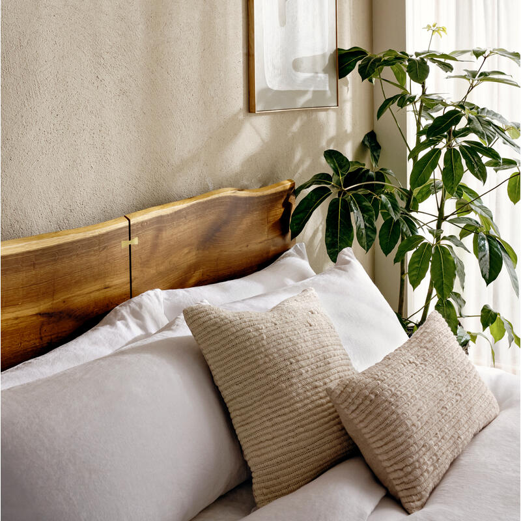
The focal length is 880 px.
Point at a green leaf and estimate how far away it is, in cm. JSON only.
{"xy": [338, 227], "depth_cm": 306.1}
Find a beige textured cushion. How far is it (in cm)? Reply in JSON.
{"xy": [278, 387], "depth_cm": 213.0}
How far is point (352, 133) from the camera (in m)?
3.58
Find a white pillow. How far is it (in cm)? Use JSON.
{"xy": [344, 309], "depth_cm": 256.2}
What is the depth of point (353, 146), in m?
3.61
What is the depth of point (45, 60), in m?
2.30
